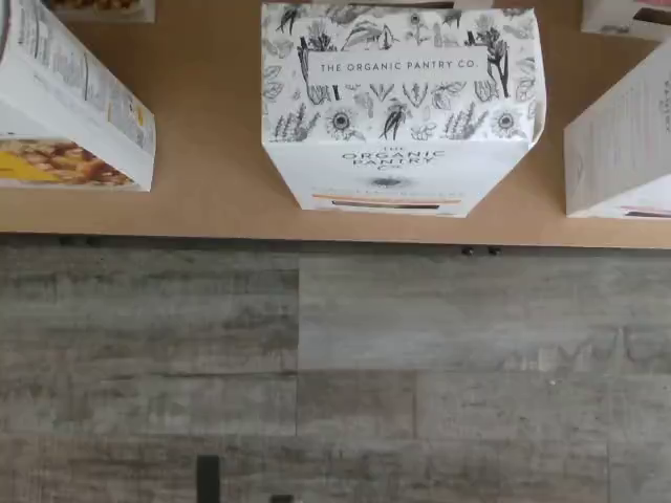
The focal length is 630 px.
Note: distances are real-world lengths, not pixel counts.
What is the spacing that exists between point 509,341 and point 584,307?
0.067 meters

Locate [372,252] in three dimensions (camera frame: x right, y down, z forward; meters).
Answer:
(0.024, -0.009, 0.527)

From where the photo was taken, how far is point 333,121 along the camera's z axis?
0.904 ft

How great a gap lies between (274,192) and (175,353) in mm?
167

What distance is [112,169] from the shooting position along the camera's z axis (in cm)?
39.6

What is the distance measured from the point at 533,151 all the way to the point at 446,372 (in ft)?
0.611

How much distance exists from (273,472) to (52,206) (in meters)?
0.265

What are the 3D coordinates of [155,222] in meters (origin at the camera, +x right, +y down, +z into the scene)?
(-0.137, -0.029, 0.461)

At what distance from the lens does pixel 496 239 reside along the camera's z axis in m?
0.454

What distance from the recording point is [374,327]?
52.0 cm

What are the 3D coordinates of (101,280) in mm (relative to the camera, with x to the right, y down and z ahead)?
(-204, 14, 532)

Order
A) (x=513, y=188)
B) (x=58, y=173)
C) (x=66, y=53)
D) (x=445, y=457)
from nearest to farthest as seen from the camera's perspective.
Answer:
(x=66, y=53), (x=58, y=173), (x=513, y=188), (x=445, y=457)

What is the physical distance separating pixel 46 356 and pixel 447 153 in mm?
397

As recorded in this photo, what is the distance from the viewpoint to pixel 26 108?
29.2cm

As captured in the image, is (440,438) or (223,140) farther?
(440,438)

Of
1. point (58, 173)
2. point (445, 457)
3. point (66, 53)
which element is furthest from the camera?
point (445, 457)

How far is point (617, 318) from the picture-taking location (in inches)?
20.16

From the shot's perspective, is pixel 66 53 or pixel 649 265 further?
pixel 649 265

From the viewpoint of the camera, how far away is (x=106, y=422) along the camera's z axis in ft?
1.707

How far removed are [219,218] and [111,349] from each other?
160 millimetres

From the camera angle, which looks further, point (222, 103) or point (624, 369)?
point (624, 369)

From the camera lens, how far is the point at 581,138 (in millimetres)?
417

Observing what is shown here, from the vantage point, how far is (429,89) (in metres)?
0.272
